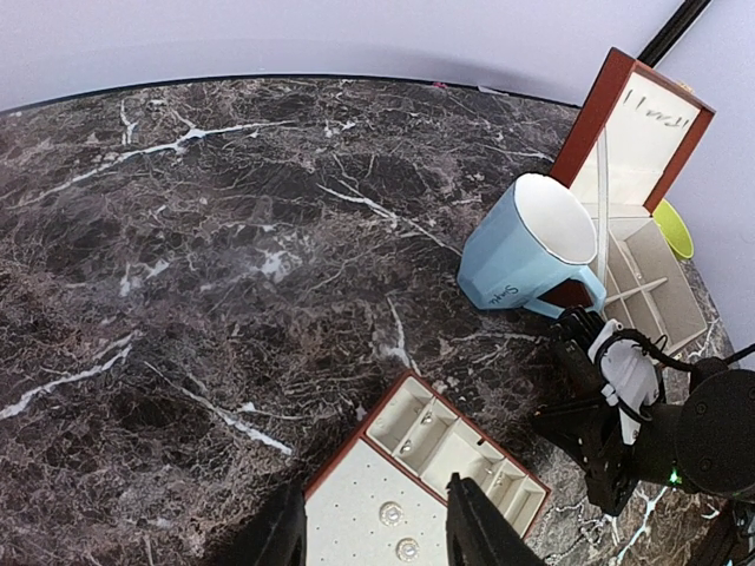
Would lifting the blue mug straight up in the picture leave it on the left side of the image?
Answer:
no
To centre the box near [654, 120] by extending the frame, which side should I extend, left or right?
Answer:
right
